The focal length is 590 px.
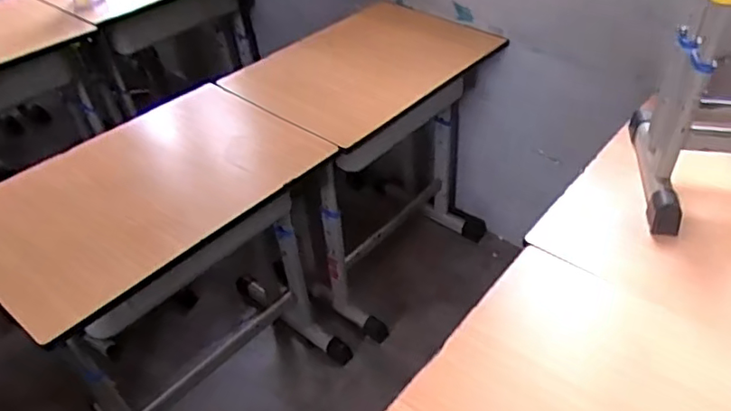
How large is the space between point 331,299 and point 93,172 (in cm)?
73.6

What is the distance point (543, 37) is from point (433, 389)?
1.044m

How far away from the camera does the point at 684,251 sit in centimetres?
97.2

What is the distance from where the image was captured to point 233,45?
2.263m

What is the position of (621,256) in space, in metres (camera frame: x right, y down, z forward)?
(0.443, 0.089, 0.987)

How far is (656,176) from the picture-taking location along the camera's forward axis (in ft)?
3.491

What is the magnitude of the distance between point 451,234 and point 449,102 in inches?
20.22

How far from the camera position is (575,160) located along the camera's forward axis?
63.13 inches

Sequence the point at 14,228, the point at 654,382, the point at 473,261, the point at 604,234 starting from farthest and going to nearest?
the point at 473,261 → the point at 14,228 → the point at 604,234 → the point at 654,382

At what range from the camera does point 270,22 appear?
2.070 m

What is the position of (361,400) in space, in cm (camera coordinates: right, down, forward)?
(-0.8, 53.4, 161.2)

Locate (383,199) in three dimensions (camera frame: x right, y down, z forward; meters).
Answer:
(0.065, -0.021, 2.037)

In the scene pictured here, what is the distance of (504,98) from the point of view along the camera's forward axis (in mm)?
1632

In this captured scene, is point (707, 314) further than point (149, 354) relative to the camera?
No

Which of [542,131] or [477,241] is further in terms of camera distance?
[477,241]

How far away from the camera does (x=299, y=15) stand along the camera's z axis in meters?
2.017

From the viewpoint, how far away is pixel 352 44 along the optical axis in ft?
5.374

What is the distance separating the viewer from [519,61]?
5.131ft

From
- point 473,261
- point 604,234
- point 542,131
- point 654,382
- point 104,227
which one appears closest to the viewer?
point 654,382

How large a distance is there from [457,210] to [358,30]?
66.6 cm

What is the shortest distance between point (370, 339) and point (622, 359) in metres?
0.945

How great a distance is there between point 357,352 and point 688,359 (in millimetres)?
1007

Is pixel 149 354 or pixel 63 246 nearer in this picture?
pixel 63 246
